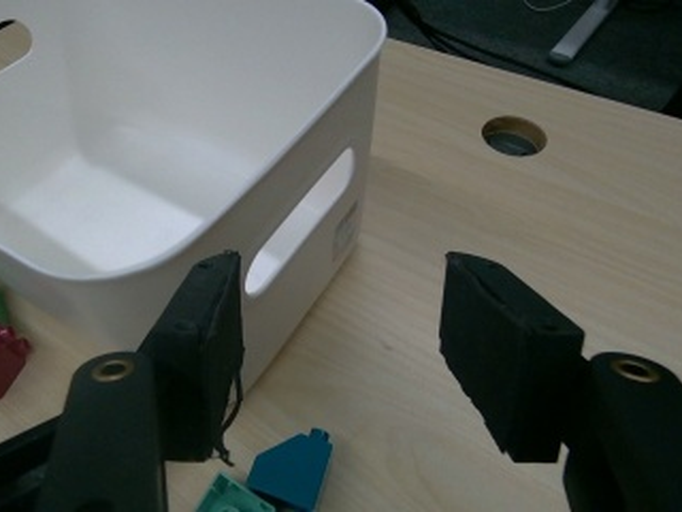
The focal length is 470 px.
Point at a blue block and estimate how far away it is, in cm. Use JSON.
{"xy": [288, 472], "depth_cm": 20.5}
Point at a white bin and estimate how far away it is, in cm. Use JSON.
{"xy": [160, 146], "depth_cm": 37.7}
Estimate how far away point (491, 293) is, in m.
0.081
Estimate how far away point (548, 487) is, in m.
0.222
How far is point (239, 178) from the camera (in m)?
0.349
